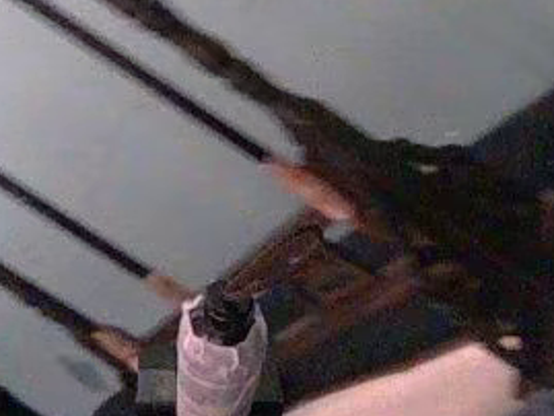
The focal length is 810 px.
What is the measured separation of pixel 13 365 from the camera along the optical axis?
1.05 metres

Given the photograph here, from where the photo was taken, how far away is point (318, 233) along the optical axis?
0.35 m

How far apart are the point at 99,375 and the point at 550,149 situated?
2.267ft

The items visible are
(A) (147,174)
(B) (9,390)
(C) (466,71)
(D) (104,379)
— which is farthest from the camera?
(B) (9,390)

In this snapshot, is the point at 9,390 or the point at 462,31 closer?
the point at 462,31

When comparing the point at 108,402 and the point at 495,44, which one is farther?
the point at 108,402

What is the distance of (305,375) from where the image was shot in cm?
53.6

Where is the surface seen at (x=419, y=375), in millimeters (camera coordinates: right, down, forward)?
(67, 80, 419)

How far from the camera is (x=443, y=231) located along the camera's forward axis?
316 mm

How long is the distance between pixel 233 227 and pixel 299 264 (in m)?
0.29

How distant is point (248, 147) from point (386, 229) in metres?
0.06

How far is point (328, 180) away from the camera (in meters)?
0.31

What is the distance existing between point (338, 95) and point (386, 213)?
0.22 m

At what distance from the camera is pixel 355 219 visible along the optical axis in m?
0.32

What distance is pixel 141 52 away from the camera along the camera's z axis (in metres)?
0.54

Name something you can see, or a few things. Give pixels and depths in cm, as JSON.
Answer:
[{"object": "tan handle", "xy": [215, 388], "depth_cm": 14.0}]

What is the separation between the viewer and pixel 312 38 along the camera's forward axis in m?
0.49

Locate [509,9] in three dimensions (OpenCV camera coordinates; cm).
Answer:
(12.1, -10.5, 43.4)
